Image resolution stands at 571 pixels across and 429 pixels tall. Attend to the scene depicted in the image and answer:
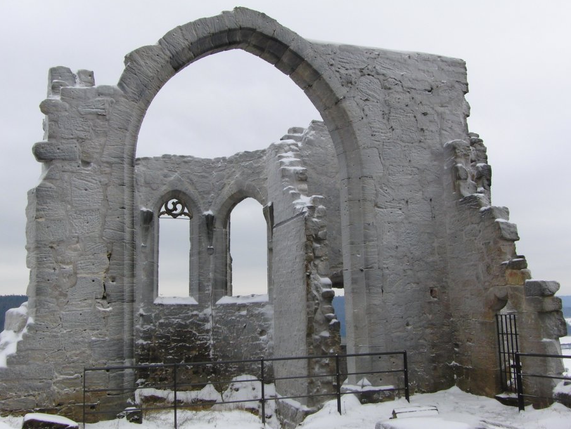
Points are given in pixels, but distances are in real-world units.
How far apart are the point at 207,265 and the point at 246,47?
636cm

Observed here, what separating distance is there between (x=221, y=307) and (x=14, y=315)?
6574 millimetres

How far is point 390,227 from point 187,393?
6.34 metres

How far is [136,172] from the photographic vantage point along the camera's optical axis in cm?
1339

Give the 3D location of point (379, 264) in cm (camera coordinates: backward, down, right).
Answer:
(-814, 68, 129)

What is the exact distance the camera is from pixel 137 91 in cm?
720

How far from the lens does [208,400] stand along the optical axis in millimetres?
12315

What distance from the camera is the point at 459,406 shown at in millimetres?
7386

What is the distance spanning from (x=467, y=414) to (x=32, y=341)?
4.95 meters

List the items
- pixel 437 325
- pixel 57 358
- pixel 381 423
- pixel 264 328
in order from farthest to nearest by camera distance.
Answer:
pixel 264 328 → pixel 437 325 → pixel 57 358 → pixel 381 423

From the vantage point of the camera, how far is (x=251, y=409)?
1155 cm

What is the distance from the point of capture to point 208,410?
11.6 metres

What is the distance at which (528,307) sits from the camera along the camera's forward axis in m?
7.01

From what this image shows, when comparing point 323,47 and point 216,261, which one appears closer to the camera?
point 323,47

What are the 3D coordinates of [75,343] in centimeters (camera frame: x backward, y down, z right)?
(-647, 140, -229)

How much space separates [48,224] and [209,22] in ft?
10.8

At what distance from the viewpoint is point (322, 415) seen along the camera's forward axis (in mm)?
7021

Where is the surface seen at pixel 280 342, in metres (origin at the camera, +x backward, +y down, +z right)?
(-10.17, 2.18, -0.09)

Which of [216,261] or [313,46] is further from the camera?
[216,261]

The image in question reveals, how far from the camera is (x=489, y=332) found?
7.69m

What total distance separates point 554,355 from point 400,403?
85.8 inches

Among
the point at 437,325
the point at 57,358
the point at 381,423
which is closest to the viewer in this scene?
the point at 381,423

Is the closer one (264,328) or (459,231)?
(459,231)
